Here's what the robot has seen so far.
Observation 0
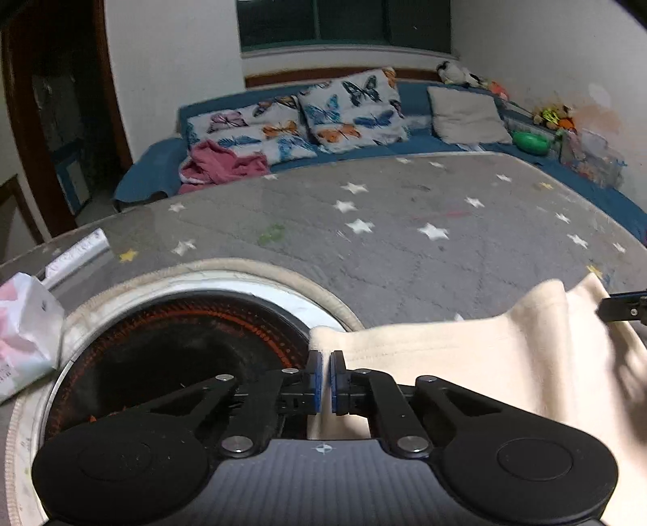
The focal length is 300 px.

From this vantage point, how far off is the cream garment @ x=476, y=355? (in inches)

6.3

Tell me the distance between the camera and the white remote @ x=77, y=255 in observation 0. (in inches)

10.4

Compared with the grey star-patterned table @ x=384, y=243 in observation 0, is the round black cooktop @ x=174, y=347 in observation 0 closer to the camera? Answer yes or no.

Yes.

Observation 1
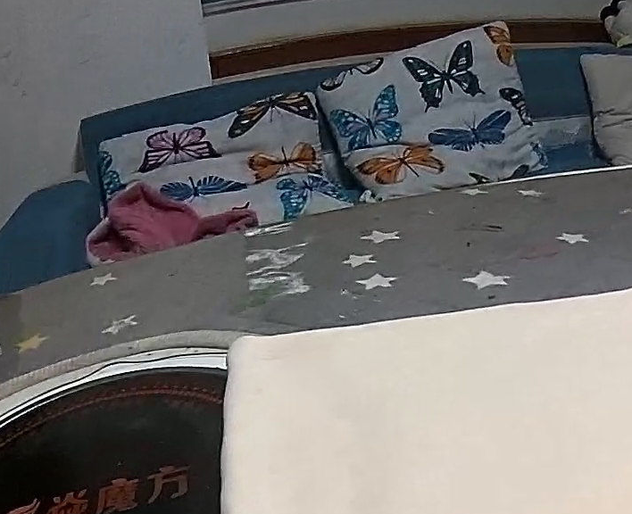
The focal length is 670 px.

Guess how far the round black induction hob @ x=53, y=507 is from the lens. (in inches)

10.8

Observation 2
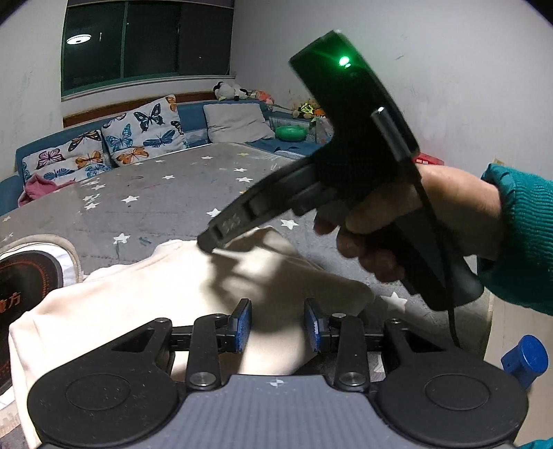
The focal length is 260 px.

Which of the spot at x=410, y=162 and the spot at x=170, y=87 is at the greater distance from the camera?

spot at x=170, y=87

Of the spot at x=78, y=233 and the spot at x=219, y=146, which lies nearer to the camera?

spot at x=78, y=233

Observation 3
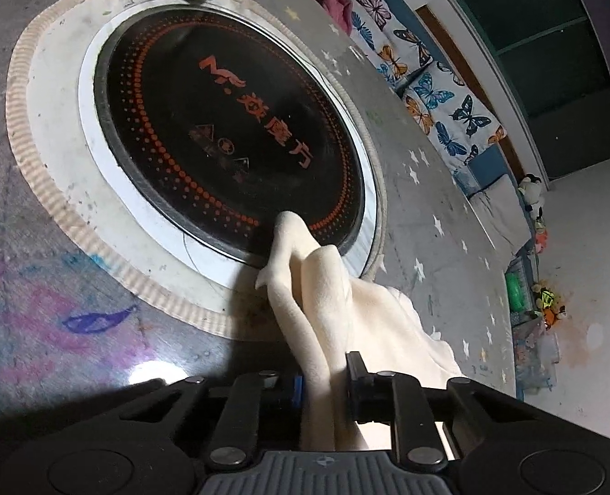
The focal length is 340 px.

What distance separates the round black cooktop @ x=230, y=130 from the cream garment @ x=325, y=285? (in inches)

4.5

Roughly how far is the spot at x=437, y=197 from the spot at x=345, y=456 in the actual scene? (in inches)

17.4

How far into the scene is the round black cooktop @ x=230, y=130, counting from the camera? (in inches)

7.8

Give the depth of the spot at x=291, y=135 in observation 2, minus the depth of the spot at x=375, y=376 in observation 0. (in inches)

76.5

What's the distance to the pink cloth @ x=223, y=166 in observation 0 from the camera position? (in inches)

46.5

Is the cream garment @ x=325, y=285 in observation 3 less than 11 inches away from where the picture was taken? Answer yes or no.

Yes.

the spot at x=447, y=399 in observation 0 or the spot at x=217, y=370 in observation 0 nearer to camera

spot at x=447, y=399 in observation 0

